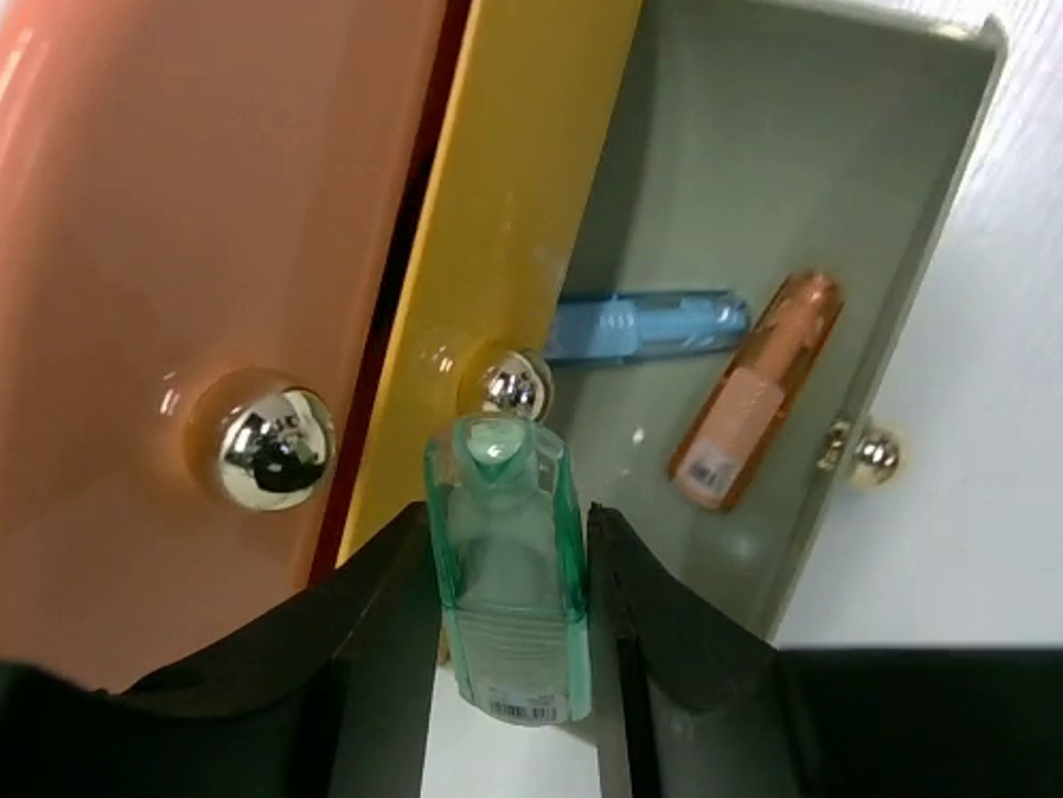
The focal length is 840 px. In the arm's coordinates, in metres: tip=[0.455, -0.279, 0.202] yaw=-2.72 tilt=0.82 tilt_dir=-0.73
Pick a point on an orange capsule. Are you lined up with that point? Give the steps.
Orange capsule: pixel (718, 455)
Where the gripper would land if it went straight down: (510, 523)
Error right in the image ≈ 0.007 m
Error up in the image ≈ -0.012 m (as if seen from straight overhead; perspective puts the point's pixel above the landing spot)
Image right, in the arm's axes = (cos(yaw), sin(yaw)) = (cos(-2.72), sin(-2.72)) = (-0.912, -0.409)
Image up, in the arm's axes = (-sin(yaw), cos(yaw)) = (0.409, -0.912)
Move = error right × image right + error up × image up = 0.007 × (-0.912, -0.409) + (-0.012) × (0.409, -0.912) = (-0.011, 0.008) m
Target = tip + move = (0.455, -0.279) + (-0.011, 0.008) = (0.444, -0.271) m
Length of the move = √((-0.011)² + 0.008²) = 0.014 m
Lined up (within 0.02 m)? 0.014 < 0.02, so yes
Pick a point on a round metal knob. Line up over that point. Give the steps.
Round metal knob: pixel (276, 444)
Where the gripper would land if it went straight down: (510, 523)
Error right in the image ≈ -0.024 m
Error up in the image ≈ 0.017 m
Image right, in the arm's axes = (cos(yaw), sin(yaw)) = (cos(-2.72), sin(-2.72)) = (-0.912, -0.409)
Image up, in the arm's axes = (-sin(yaw), cos(yaw)) = (0.409, -0.912)
Move = error right × image right + error up × image up = -0.024 × (-0.912, -0.409) + 0.017 × (0.409, -0.912) = (0.029, -0.006) m
Target = tip + move = (0.455, -0.279) + (0.029, -0.006) = (0.484, -0.285) m
Length of the move = √(0.029² + (-0.006)²) = 0.030 m
Lined up to begin with (within 0.02 m)? 0.030 ≥ 0.02, so no
